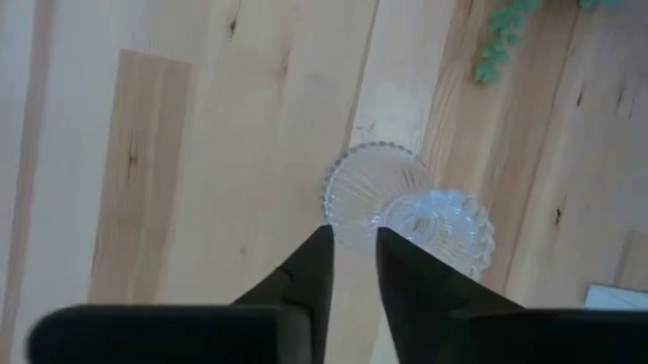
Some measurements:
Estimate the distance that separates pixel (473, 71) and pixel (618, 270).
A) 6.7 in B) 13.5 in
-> A
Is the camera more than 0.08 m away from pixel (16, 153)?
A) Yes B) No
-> A
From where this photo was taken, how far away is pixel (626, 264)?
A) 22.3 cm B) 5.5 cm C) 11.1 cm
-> A
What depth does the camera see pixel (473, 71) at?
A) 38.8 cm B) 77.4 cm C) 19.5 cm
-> C
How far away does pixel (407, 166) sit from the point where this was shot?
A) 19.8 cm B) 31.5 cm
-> A
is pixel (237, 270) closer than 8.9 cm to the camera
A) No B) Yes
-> A
